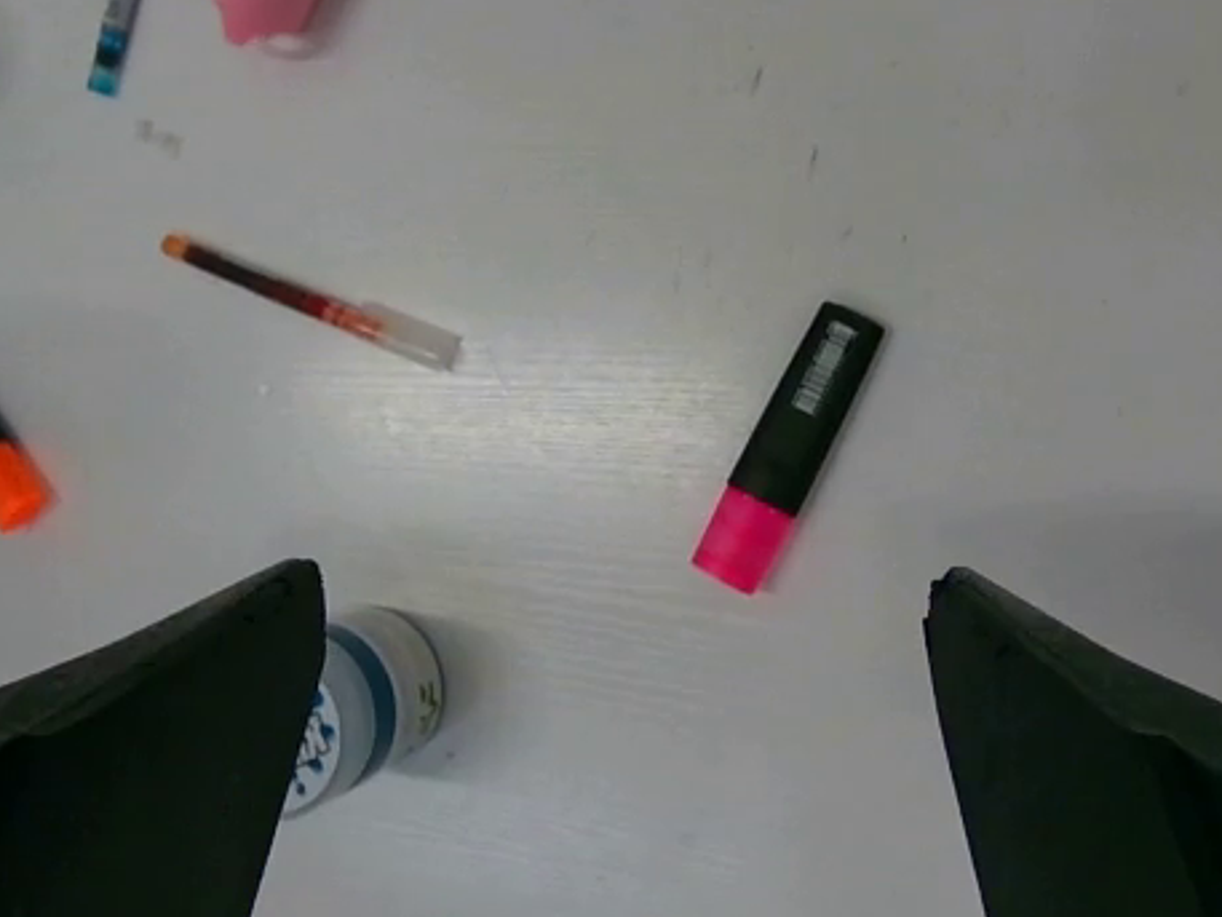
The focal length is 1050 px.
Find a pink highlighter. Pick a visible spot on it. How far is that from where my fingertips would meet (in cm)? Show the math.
Where the fingertips would meet: at (621, 587), depth: about 14.9 cm
Pink highlighter: at (787, 447), depth: about 36.5 cm
Ahead = object depth - fingertip depth = 36.5 - 14.9 = 21.6 cm
Right of the fingertips: about 4.9 cm
Down from the fingertips: about -2.1 cm
Straight-line distance = sqrt(ahead^2 + right^2 + down^2) = sqrt(21.6^2 + 4.9^2 + (-2.1)^2) = 22.2 cm
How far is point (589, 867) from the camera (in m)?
0.404
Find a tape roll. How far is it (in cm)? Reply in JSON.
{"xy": [378, 688], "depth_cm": 37.5}
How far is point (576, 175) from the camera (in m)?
0.399
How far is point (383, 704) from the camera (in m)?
0.376
